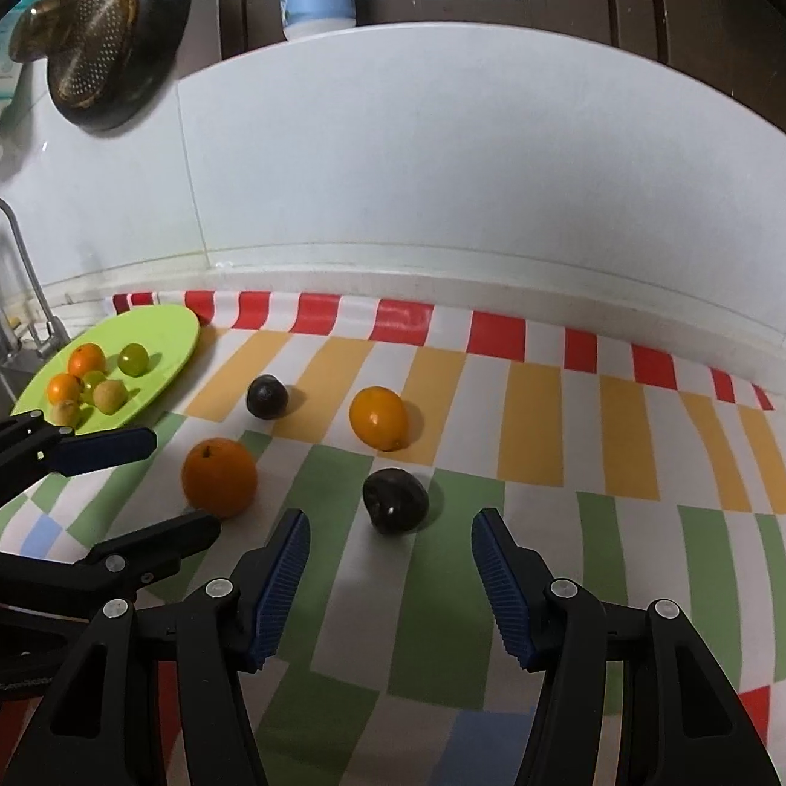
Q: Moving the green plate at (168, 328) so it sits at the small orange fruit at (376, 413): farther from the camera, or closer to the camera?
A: closer
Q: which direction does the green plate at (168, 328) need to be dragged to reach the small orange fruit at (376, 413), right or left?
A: right
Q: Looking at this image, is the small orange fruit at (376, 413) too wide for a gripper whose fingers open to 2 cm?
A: yes
